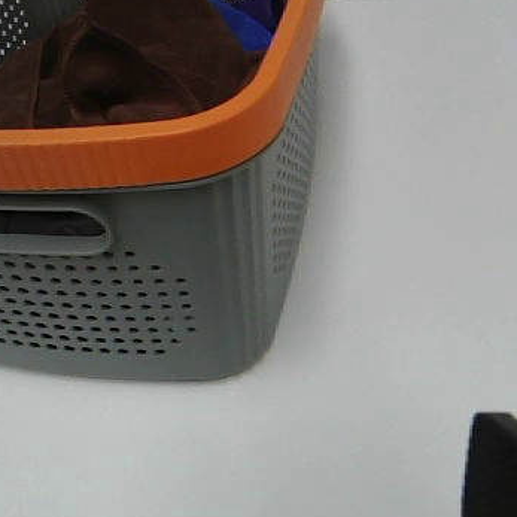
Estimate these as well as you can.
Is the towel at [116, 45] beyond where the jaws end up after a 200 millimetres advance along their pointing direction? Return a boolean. True
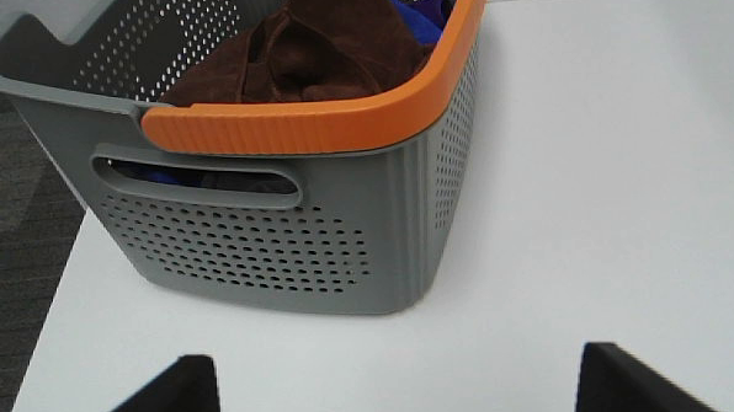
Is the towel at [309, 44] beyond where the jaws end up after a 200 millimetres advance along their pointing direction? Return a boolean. True
